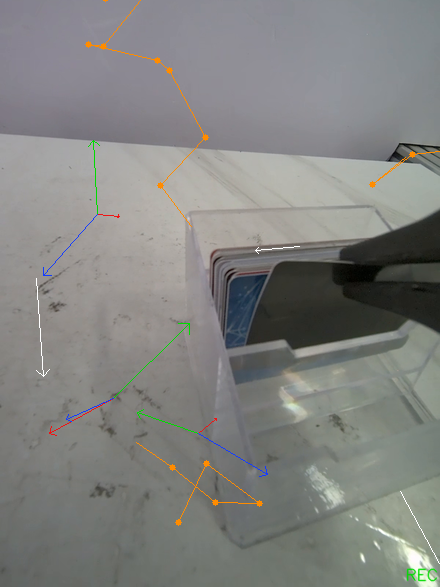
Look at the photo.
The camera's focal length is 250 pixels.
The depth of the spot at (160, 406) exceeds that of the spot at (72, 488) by 0.022 metres.
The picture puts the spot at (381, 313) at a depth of 0.110 metres.
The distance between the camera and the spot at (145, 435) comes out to 0.113 metres.
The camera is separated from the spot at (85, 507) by 0.097 metres.
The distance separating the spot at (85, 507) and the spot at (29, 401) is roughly 0.049 metres.
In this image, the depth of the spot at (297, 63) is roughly 0.325 metres.
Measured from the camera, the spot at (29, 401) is 0.115 metres away.
